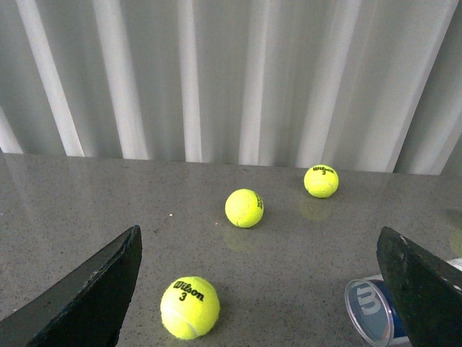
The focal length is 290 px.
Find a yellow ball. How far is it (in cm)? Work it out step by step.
Position in the image: (190, 303)
Opposite edges: (160, 308), (219, 308)
Apparent size = 219 - 160 = 59 px
Physical size ≈ 6.7 cm
Distance from the camera = focal length × physical size / apparent size = 290 × 6.7 / 59 = 32.9 cm
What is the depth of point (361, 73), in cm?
60.7
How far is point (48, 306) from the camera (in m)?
0.063
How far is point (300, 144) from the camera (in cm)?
69.4
